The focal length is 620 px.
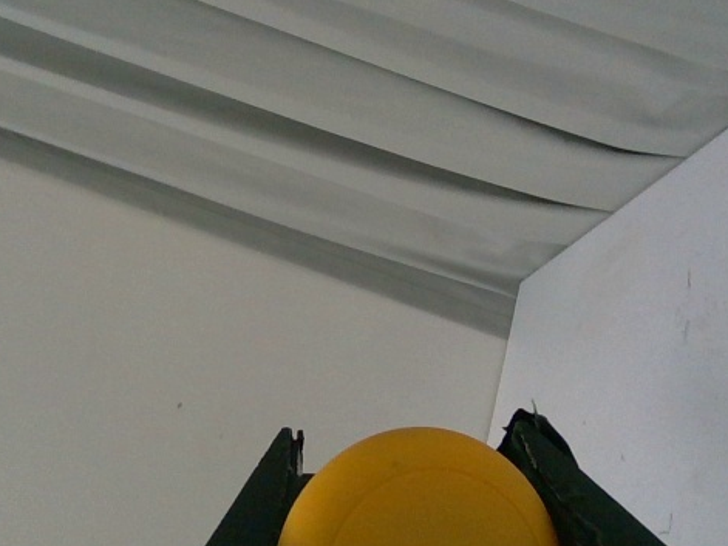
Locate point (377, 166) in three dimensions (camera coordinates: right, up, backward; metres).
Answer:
(0.014, 0.117, -0.686)

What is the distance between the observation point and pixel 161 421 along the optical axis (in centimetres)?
78.4

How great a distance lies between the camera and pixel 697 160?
59.7 cm

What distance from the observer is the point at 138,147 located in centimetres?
75.4

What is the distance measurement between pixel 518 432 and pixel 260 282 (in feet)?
2.559

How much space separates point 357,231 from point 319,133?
22.0cm

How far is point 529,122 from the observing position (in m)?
0.585

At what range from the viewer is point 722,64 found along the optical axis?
1.598ft

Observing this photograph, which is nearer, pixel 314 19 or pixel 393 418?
pixel 314 19

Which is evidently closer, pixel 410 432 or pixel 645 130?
pixel 410 432

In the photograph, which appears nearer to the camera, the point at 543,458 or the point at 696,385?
the point at 543,458

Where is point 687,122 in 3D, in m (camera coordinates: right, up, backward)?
(0.286, 0.133, -0.565)

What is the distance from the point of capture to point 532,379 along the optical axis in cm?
78.6

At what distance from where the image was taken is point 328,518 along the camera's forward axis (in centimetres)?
7.2

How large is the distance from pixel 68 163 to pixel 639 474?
0.785 m

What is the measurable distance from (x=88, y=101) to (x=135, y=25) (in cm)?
16.9

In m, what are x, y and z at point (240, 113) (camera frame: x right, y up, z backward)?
(-0.130, 0.166, -0.642)

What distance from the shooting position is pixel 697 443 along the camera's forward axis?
0.471 metres

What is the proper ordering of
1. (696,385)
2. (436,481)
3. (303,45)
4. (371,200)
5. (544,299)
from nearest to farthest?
(436,481) < (696,385) < (303,45) < (371,200) < (544,299)

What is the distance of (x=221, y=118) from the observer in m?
0.655

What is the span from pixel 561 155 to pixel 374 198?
22.7 centimetres

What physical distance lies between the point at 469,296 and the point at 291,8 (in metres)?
0.533

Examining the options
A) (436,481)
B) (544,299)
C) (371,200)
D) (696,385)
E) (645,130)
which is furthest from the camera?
(544,299)
